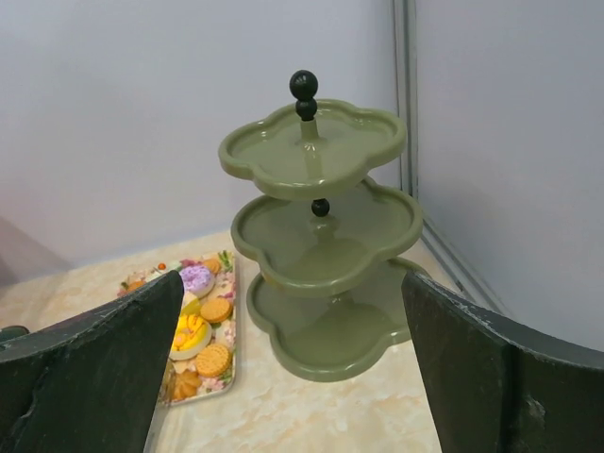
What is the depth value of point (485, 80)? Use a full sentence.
Point (485, 80) has a depth from the camera of 45.6 centimeters.
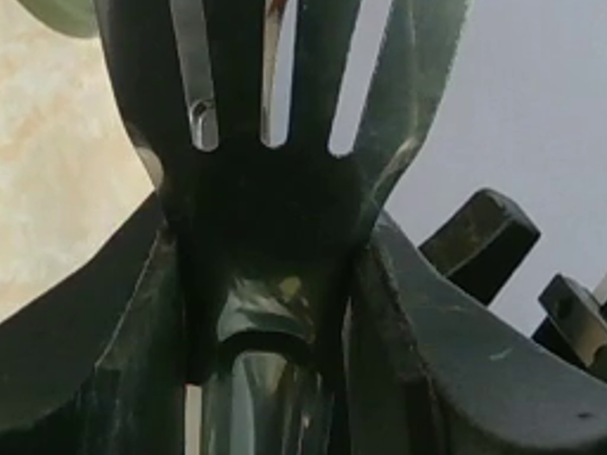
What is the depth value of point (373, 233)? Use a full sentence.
Point (373, 233) has a depth from the camera of 12.3 centimeters.
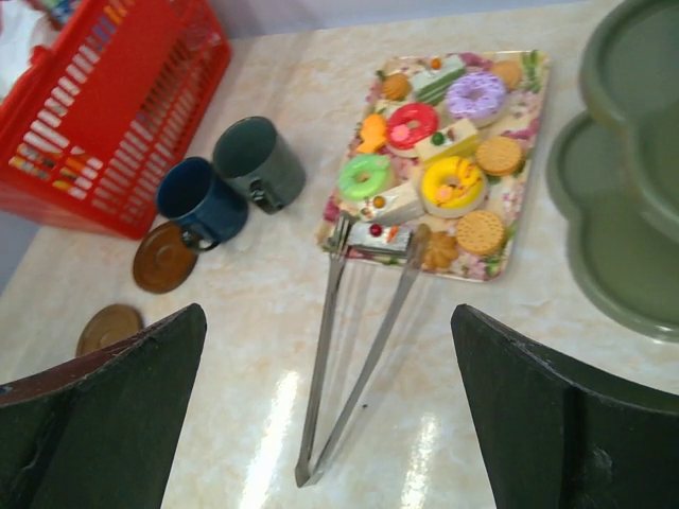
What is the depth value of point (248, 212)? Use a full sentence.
Point (248, 212) has a depth from the camera of 56.6 centimeters.
